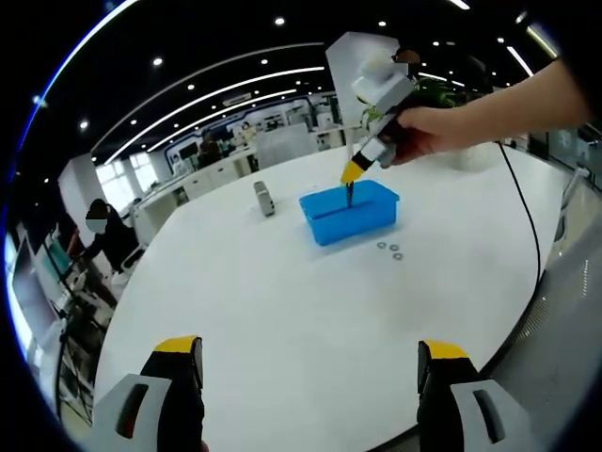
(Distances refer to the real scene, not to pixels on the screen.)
### Let me check the distance from the point at (254, 193) to the point at (297, 253).
Around 450 mm

### Figure out whether the point at (181, 166) or the point at (297, 253) is nearer the camera.
The point at (297, 253)

### Which object has the greater depth, the point at (254, 193) or the point at (392, 296)?
The point at (254, 193)

### Which of the point at (335, 280) and the point at (152, 166) is at the greater distance from the camera?
The point at (152, 166)

### What distance separates the point at (463, 160) from the camera?
Around 513 mm

